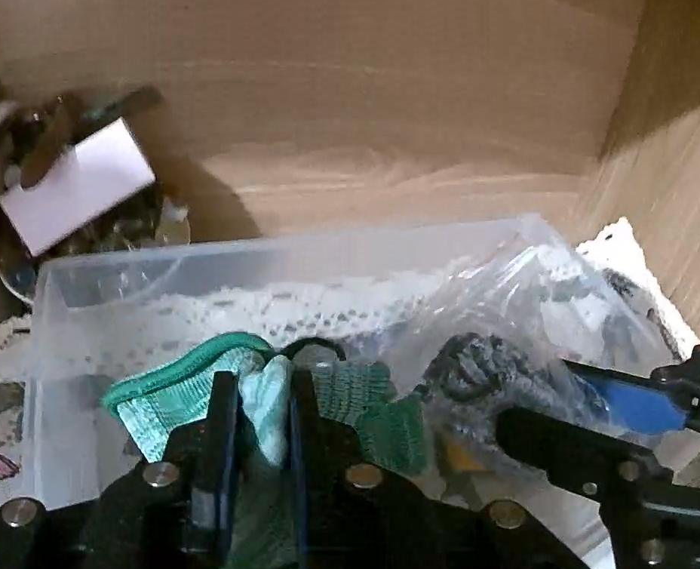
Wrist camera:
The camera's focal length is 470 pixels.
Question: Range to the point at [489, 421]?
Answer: 5.3 inches

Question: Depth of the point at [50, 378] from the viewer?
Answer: 4.9 inches

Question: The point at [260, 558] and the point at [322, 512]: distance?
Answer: 1.5 inches

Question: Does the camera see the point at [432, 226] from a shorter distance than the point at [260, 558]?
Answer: no

